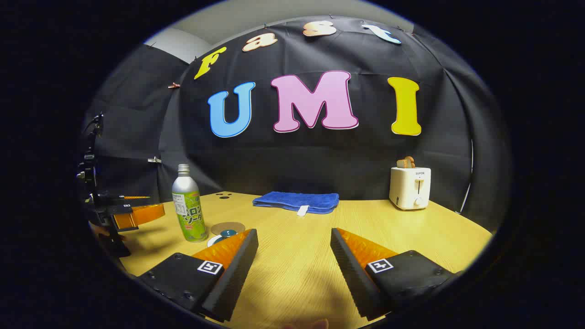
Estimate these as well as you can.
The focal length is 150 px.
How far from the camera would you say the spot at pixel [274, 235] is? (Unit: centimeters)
35 centimeters
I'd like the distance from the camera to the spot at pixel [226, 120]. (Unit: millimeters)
790 millimeters
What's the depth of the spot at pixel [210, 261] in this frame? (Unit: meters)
0.07 meters
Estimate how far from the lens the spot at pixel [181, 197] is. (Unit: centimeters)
23 centimeters
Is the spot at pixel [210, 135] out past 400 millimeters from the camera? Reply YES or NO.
YES
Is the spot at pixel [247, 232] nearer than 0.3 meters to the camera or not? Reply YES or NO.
YES
